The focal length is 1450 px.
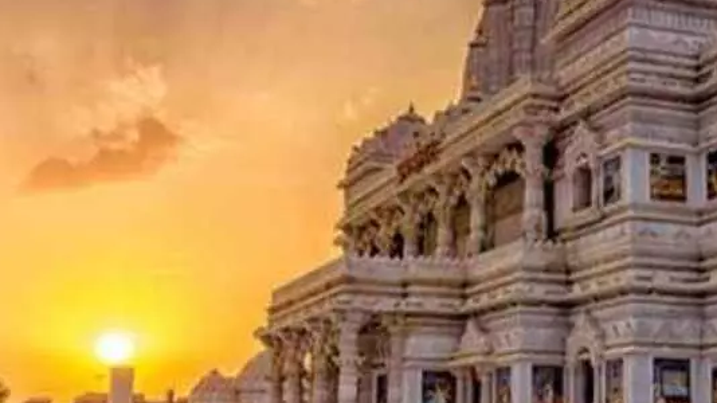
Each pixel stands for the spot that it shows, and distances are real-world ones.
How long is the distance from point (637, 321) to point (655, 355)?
0.90 meters

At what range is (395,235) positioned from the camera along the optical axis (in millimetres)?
53369

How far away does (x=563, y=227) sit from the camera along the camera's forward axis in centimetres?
3830

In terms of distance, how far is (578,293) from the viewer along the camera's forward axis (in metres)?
36.1

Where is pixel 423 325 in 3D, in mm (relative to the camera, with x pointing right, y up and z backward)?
(1798, -3405, -39892)

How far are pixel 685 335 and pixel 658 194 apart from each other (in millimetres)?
3676

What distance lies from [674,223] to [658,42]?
4709 mm

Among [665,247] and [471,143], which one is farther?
[471,143]

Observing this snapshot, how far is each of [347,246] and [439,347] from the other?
19.8 metres

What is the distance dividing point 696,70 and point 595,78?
274 cm

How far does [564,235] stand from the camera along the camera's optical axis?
38.1 meters

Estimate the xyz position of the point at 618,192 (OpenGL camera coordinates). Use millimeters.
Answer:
(6428, 214, -35545)

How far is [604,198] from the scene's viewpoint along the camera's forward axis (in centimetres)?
3648

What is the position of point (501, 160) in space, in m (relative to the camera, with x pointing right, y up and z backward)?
(4.16, 1.19, -42.10)

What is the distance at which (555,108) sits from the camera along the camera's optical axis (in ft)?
128

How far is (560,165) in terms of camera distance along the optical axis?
39.3 metres

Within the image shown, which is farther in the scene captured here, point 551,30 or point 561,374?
point 551,30

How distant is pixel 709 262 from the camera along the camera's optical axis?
33.6 m

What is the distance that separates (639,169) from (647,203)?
2.87 feet

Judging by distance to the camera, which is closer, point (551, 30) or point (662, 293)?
point (662, 293)

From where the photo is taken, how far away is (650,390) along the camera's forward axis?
33110mm
